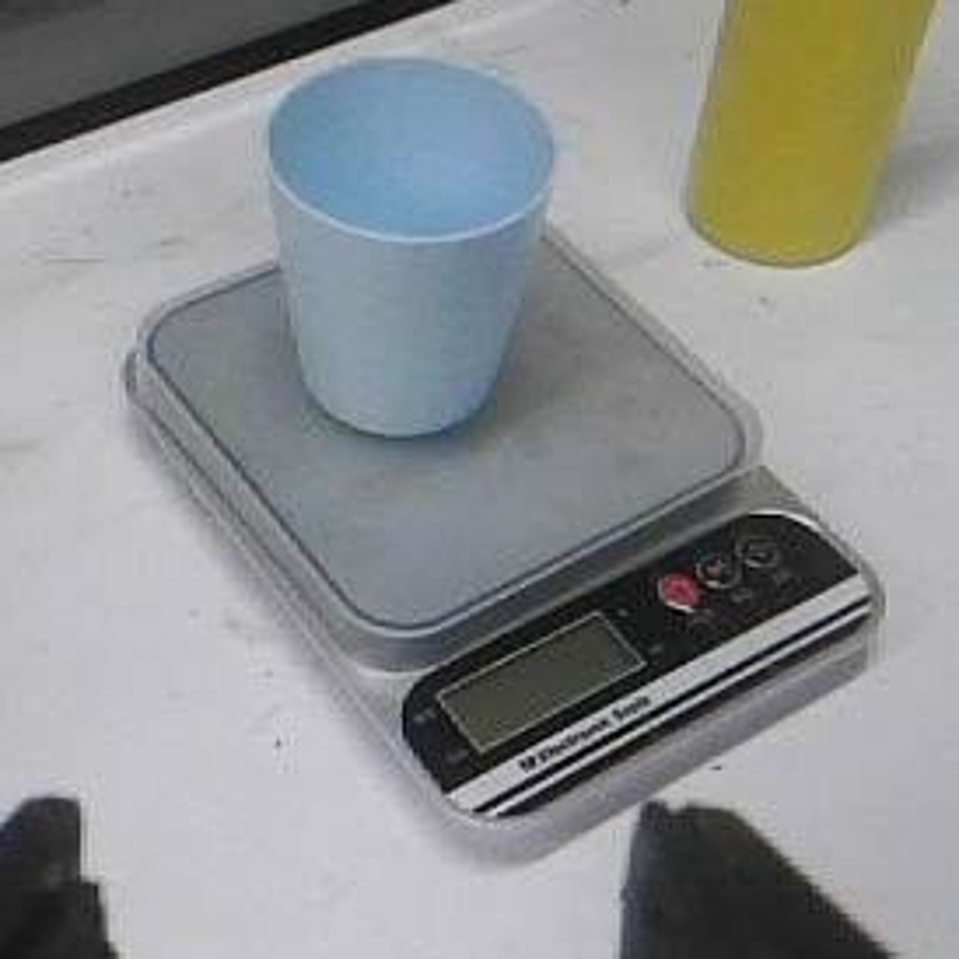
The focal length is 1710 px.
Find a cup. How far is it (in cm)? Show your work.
Pixel: (411, 166)
Edge pixels: (411, 57), (411, 435)
Size in the image = 435 − 57 = 378 px
Actual size ≈ 10.1 cm
Depth = focal length × actual size / size in the image = 1710 × 10.1 / 378 = 45.7 cm
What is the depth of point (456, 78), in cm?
45.5
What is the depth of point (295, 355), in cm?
50.1
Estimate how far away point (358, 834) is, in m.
0.44
